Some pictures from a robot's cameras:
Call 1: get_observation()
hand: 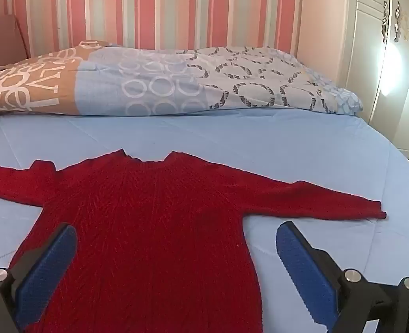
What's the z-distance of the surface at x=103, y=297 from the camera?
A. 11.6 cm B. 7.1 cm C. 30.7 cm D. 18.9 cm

C. 30.7 cm

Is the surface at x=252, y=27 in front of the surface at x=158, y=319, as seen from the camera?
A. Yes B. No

B. No

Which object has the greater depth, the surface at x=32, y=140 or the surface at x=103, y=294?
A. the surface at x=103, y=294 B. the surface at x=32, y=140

B. the surface at x=32, y=140

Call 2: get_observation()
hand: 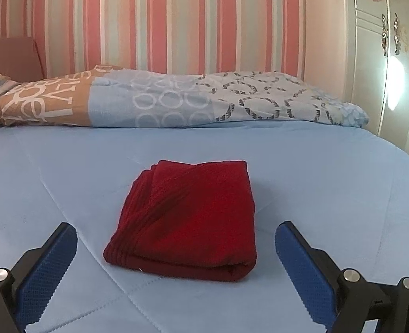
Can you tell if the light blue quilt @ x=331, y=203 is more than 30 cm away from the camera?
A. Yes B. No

A. Yes

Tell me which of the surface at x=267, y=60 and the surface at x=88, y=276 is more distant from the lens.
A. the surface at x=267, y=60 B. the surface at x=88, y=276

A. the surface at x=267, y=60

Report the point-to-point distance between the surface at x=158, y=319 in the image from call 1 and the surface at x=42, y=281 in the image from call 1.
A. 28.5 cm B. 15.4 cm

A. 28.5 cm

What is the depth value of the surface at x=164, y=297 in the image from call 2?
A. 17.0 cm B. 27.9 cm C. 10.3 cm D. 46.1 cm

B. 27.9 cm

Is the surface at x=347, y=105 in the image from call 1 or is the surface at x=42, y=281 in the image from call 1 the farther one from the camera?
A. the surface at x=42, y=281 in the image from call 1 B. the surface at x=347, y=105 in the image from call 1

B. the surface at x=347, y=105 in the image from call 1

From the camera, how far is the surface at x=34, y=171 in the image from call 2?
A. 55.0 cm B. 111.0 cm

A. 55.0 cm

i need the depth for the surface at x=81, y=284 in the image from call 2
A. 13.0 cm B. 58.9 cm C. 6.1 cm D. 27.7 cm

D. 27.7 cm

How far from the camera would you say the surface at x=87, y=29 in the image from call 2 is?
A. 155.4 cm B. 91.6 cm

A. 155.4 cm

